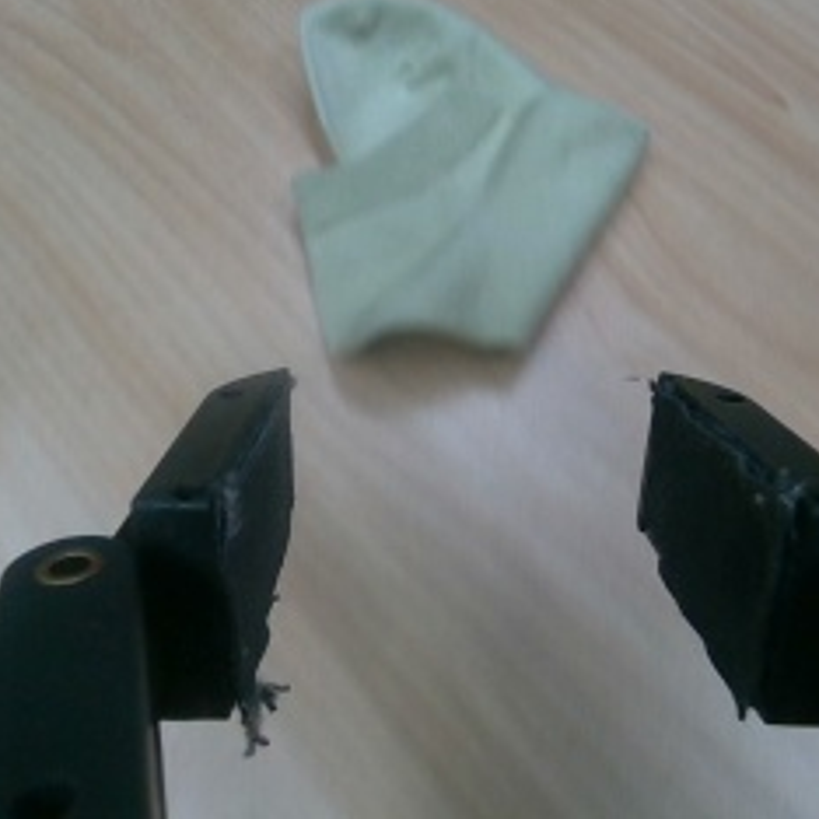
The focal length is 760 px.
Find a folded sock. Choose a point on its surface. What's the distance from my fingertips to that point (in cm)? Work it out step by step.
Where the fingertips would meet: at (454, 442), depth ≈ 11.2 cm
Folded sock: at (460, 190), depth ≈ 22.2 cm
Forward = object depth - fingertip depth = 22.2 - 11.2 = 11.0 cm
Right of the fingertips ≈ 1.0 cm
Down from the fingertips ≈ -6.7 cm
Straight-line distance = √(forward² + right² + down²) = √(11.0² + 1.0² + (-6.7)²) = 12.9 cm
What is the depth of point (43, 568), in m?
0.069
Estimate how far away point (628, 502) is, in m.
0.186
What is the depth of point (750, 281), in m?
0.213
